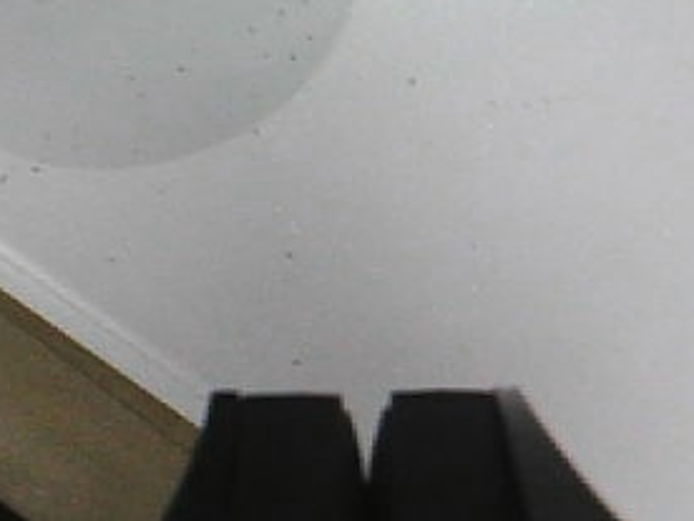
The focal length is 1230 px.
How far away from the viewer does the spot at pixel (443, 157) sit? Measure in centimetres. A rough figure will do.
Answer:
35
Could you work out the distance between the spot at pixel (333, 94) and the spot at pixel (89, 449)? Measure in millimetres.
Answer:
812
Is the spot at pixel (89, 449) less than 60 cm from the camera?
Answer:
no
